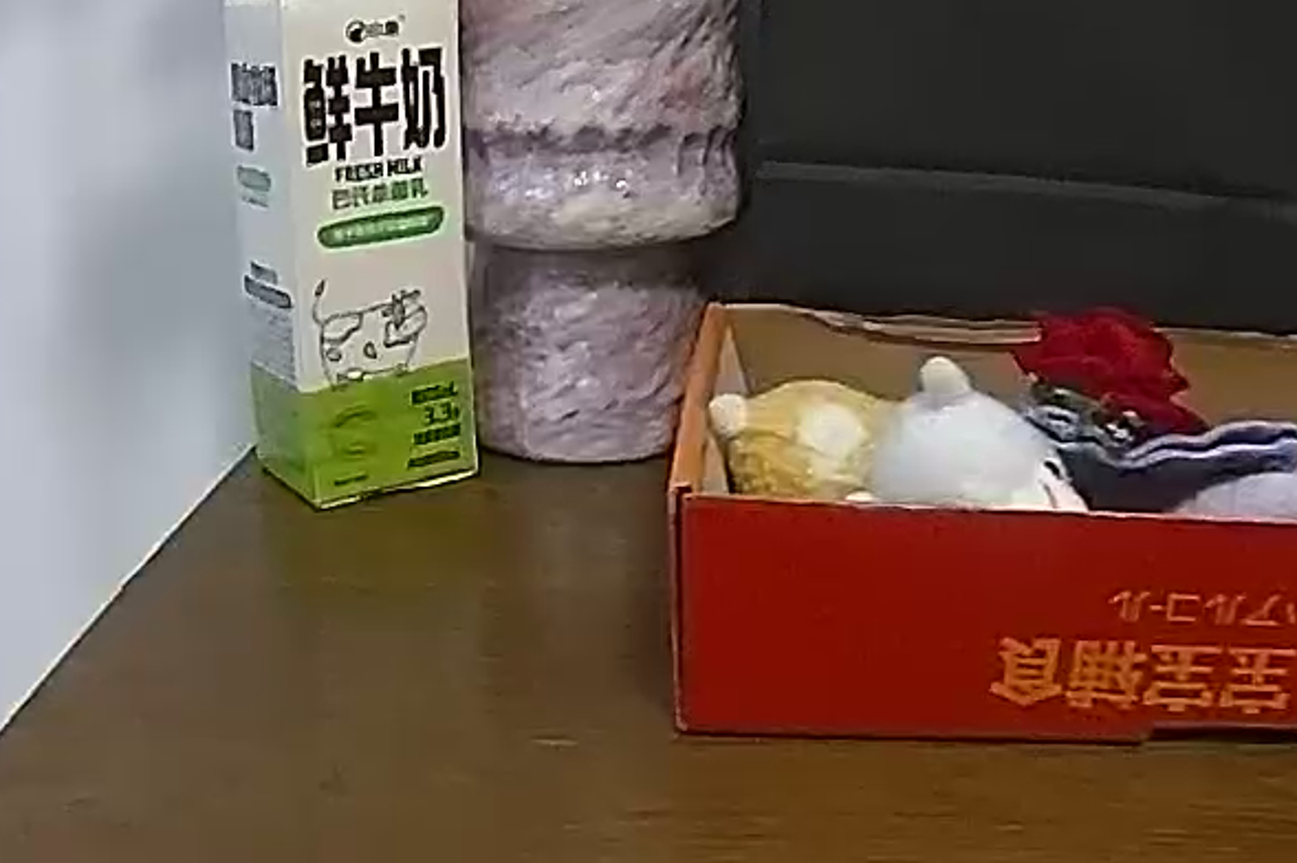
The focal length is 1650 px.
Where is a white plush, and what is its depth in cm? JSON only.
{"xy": [965, 456], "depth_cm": 43.5}
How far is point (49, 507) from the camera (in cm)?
79.0
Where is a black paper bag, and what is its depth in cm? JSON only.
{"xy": [1086, 5], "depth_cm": 60.2}
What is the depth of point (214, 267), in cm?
74.1
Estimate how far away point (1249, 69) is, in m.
0.61
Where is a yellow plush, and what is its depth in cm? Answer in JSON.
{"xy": [800, 434], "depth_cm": 49.9}
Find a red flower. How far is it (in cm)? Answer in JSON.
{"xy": [1108, 357], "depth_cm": 47.9}
